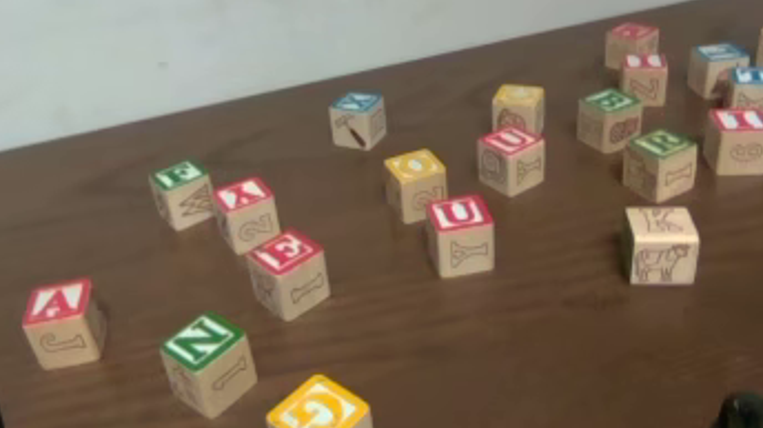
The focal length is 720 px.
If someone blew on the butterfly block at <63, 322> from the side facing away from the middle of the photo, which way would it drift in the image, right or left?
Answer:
right
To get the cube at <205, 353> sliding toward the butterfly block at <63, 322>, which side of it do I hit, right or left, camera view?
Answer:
right
